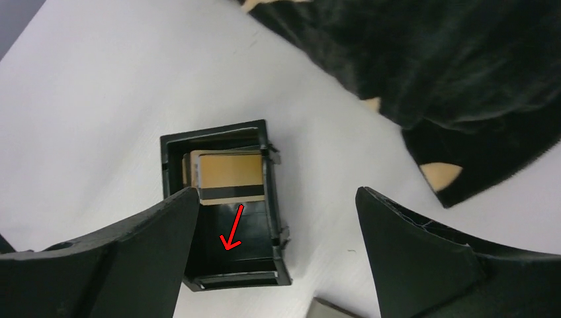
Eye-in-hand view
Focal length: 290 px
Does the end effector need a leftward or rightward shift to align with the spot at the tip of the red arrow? Left
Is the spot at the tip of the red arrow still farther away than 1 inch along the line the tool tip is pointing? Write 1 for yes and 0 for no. 1
